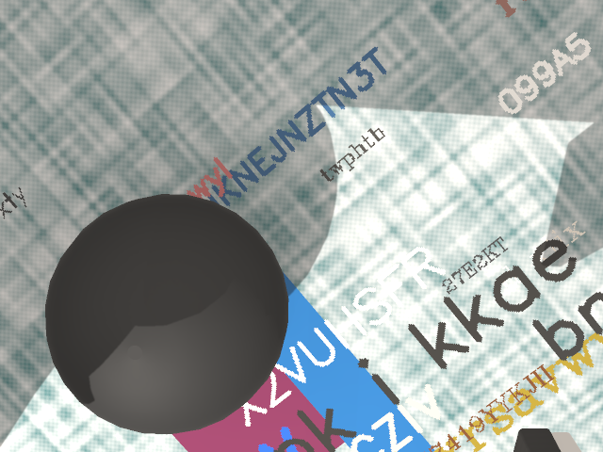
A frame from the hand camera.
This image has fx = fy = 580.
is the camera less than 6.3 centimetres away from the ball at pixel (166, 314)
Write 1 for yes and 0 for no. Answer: 0
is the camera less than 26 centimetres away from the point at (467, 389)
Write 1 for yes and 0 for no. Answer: 1
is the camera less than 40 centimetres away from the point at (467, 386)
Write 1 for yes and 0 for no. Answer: 1
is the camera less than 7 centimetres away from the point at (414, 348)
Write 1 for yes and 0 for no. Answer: 0
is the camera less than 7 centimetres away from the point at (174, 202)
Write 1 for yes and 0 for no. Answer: 0
